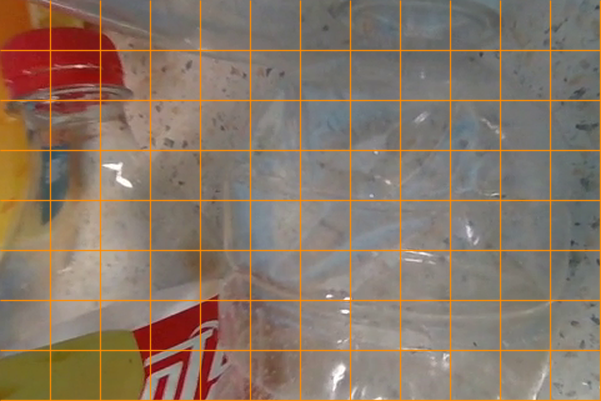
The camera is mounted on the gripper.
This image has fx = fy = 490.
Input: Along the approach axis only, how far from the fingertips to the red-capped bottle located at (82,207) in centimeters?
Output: About 9.5 cm.
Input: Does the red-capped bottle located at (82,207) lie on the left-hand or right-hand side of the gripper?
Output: Left.
